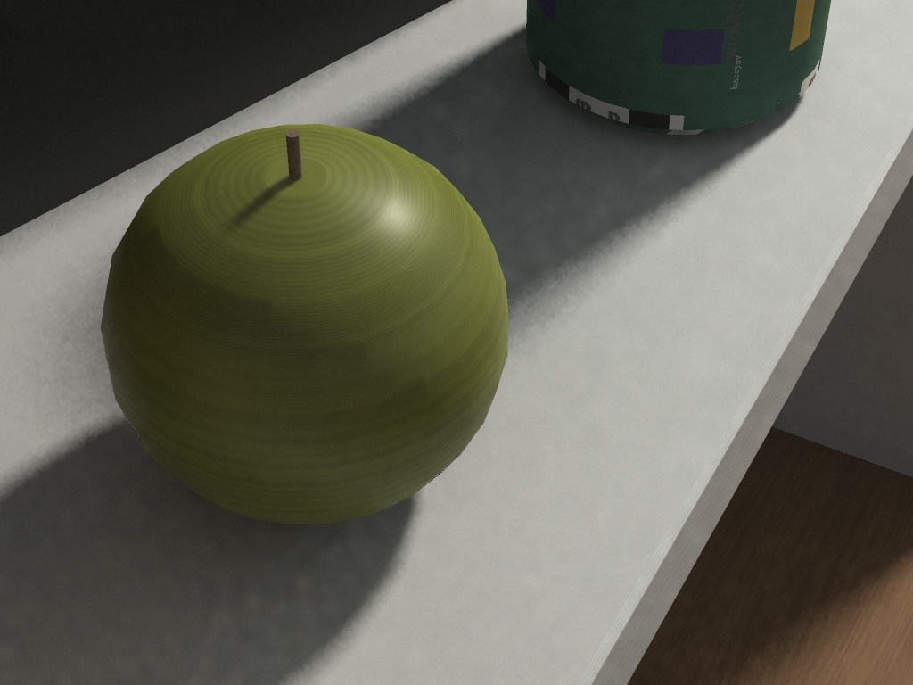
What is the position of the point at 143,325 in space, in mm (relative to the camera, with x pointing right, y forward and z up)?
(-59, 337, 3)

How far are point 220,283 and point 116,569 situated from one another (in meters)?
0.075

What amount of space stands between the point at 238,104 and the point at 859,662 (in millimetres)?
752

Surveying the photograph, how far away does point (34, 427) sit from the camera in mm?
398

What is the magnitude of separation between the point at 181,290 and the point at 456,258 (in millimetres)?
53

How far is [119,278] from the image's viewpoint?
34.7cm

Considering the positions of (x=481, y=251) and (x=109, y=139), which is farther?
(x=109, y=139)

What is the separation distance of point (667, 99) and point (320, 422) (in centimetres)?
17.2

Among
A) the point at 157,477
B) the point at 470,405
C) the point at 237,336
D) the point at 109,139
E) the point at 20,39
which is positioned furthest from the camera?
the point at 109,139

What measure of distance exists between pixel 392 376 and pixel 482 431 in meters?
0.069

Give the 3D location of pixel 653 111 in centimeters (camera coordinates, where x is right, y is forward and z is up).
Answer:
(5.1, 46.5, 6.0)

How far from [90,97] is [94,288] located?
4.9cm

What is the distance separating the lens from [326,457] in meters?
0.335

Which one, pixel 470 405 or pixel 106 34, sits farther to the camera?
pixel 106 34

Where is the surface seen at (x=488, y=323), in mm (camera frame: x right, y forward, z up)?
(6, 348, 4)

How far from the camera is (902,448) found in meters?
1.216

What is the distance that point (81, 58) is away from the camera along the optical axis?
0.435 m

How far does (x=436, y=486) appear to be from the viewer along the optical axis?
0.385m

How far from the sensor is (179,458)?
0.344 metres

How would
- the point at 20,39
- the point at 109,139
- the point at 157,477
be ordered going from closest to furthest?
the point at 157,477, the point at 20,39, the point at 109,139

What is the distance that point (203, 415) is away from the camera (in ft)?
1.095

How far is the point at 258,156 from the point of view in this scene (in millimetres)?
347
